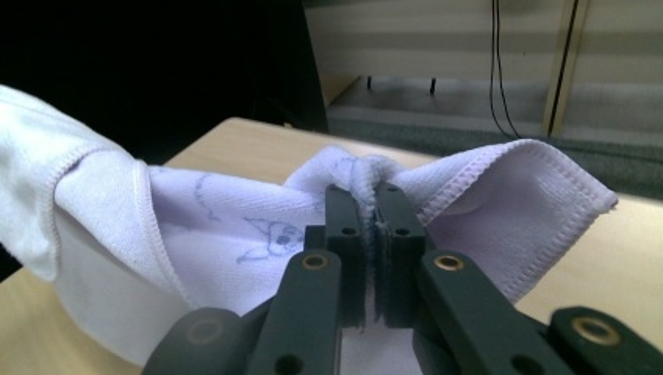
Operator: the depth at the towel near <235, 227>?
Robot: 16.1 centimeters
Operator: the depth at the spot at <508, 216>?
Robot: 13.3 centimeters
Operator: the depth at the spot at <346, 42>?
Robot: 155.1 centimeters
Operator: the depth at the spot at <630, 64>?
Robot: 109.0 centimeters
Operator: the depth at the spot at <393, 272>?
Robot: 7.9 centimeters
Operator: the depth at the spot at <469, 97>?
Robot: 172.3 centimeters
Operator: Quick one: depth of the spot at <516, 147>?
Robot: 11.8 centimeters
Operator: How far is the towel near <235, 227> located from the spot at <508, 216>?
Robot: 11.9 centimeters
